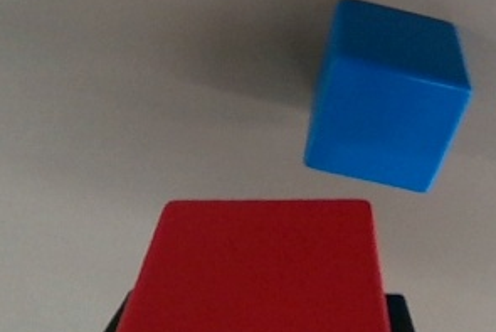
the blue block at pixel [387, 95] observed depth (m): 0.23
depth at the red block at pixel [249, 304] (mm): 131
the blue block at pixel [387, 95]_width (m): 0.05
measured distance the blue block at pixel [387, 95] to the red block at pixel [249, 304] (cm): 11
